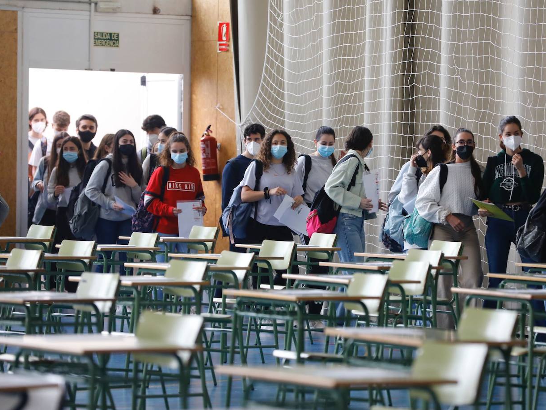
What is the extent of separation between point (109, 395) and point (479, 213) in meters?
6.49

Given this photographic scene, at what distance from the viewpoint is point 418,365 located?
6.44m

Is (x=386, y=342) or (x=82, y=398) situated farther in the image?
(x=82, y=398)

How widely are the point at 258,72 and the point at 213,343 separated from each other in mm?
7786

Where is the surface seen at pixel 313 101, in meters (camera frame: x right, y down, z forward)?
(0.47, -1.21, 21.51)

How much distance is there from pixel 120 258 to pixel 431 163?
4.70m

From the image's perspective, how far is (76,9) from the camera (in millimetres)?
24515

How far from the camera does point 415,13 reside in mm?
20406

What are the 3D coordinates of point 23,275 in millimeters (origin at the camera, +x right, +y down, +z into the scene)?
(-1796, 509, 13260)

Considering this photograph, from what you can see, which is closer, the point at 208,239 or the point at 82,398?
the point at 82,398

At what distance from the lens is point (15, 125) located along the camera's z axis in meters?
23.9

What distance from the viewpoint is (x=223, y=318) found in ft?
37.4

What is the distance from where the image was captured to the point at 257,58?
23252mm

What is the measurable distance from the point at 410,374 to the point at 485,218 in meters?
12.0

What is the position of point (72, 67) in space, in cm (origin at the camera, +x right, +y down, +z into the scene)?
(-266, -183, 2450)

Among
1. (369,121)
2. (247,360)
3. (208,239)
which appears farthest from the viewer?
(369,121)

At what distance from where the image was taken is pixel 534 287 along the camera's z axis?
14766 mm

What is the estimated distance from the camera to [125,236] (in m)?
20.0

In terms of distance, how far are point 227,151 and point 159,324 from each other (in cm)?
1672

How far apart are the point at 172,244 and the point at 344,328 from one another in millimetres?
9999

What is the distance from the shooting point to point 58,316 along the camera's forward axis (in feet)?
47.3

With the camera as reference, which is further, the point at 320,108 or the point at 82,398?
the point at 320,108

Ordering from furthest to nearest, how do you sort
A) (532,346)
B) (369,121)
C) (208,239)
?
(369,121) > (208,239) > (532,346)
